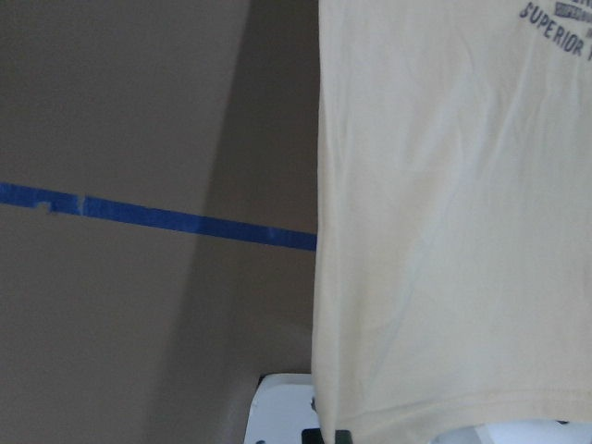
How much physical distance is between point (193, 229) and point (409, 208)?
117 mm

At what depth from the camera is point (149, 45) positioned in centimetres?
21.4

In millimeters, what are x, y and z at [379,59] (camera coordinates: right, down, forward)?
(44, -88, 229)

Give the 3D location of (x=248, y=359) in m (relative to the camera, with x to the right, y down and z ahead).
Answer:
(-0.028, 0.077, 0.247)

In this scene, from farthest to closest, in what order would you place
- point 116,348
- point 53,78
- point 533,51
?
point 533,51 → point 116,348 → point 53,78

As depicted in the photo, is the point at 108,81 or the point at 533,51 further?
the point at 533,51

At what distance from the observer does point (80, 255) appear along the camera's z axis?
0.726 feet

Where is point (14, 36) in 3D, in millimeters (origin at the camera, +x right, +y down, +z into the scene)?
(-133, -89, 201)

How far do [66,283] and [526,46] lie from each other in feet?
0.966

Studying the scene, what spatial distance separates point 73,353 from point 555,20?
0.340 m

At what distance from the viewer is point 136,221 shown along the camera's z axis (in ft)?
0.736

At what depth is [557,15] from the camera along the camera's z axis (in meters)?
0.261

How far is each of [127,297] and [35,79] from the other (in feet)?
0.384

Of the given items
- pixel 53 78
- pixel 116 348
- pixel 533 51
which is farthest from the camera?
pixel 533 51

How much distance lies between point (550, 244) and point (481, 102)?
0.108 m

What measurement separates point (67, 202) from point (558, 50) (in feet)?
0.975

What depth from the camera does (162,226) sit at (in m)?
0.227

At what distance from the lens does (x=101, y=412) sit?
0.775ft

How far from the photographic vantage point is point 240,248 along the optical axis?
0.237 meters

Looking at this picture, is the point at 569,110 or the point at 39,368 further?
the point at 569,110

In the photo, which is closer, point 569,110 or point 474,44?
point 474,44

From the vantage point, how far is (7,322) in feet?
0.719

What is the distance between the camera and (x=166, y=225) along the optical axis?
228 mm
